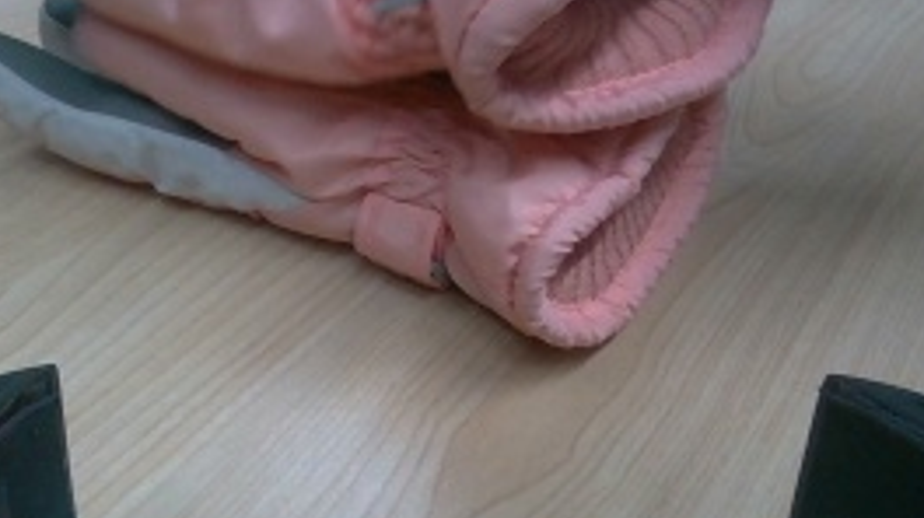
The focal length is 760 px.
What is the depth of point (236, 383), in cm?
17.4
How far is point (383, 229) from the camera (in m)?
0.19
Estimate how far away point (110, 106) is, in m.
0.22
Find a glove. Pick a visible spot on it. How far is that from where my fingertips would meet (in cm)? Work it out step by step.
Where the fingertips would meet: pixel (425, 425), depth ≈ 11.4 cm
Glove: pixel (579, 40), depth ≈ 14.7 cm
Forward = object depth - fingertip depth = 14.7 - 11.4 = 3.3 cm
Right of the fingertips ≈ 3.3 cm
Down from the fingertips ≈ -7.3 cm
Distance = √(forward² + right² + down²) = √(3.3² + 3.3² + (-7.3)²) = 8.7 cm
